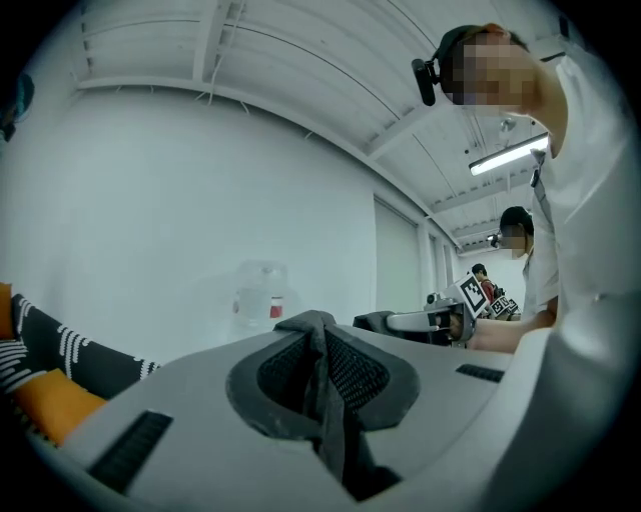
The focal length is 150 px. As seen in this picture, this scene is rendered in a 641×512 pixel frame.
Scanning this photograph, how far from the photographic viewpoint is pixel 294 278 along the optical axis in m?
1.015

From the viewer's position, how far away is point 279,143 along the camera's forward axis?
111.9 cm

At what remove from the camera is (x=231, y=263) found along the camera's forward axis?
0.826 meters

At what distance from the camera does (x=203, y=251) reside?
2.461 feet

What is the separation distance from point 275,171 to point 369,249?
1.098 m

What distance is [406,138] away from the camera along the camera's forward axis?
105.3 cm

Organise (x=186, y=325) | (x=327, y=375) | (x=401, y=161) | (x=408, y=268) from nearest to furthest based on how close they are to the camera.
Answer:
(x=327, y=375) → (x=186, y=325) → (x=401, y=161) → (x=408, y=268)

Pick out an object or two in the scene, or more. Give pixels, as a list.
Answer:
- dark fabric strap [323, 385]

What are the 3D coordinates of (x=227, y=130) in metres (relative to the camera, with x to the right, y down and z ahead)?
(-0.744, -1.019, 0.897)

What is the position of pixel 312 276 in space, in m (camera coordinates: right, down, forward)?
(-0.050, 0.151, 1.090)

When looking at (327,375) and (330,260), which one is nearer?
(327,375)

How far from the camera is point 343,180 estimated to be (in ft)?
4.690

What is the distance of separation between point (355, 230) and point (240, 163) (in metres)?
1.116

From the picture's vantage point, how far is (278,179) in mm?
1071

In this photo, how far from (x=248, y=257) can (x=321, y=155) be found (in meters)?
1.191

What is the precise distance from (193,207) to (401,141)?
174.0 centimetres

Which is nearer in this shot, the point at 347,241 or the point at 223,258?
the point at 223,258

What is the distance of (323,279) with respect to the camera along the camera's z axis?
1127mm
